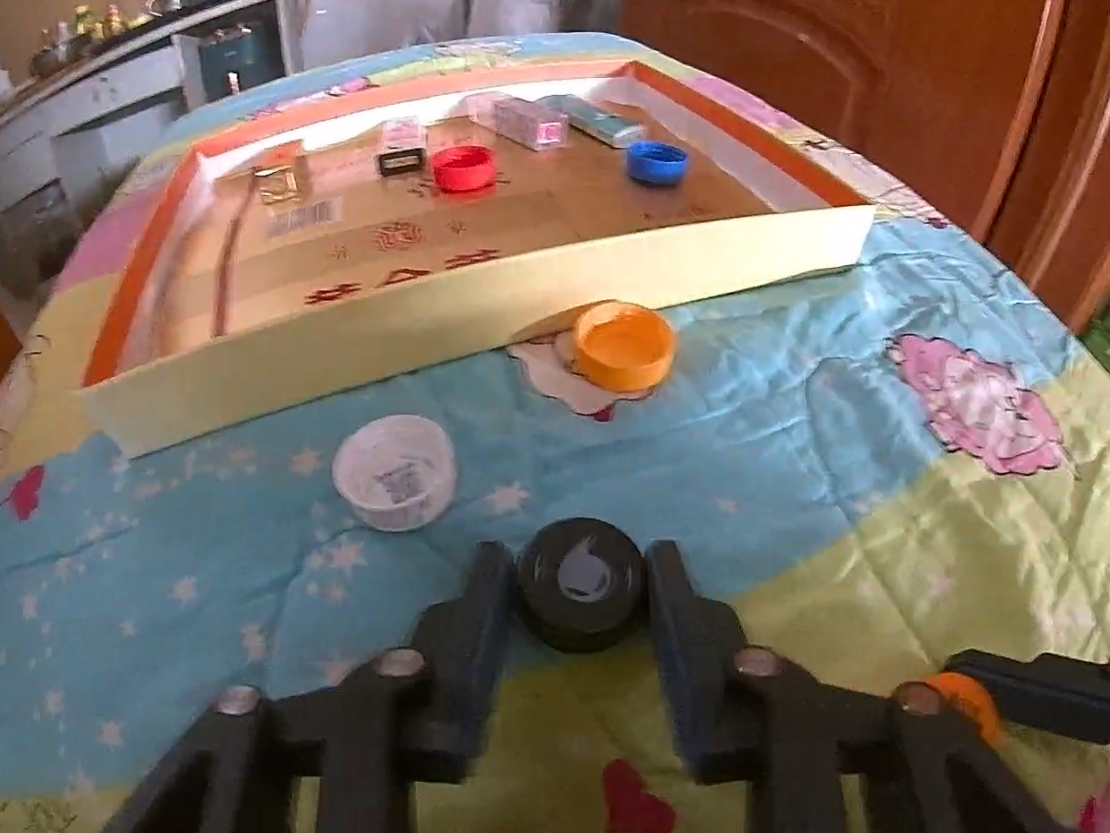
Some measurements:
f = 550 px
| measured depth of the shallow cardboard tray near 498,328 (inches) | 6.6 |
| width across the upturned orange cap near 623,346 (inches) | 1.3 |
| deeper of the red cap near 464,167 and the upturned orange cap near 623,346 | red cap |
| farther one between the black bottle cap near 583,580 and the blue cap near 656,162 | blue cap |
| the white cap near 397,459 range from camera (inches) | 5.3 |
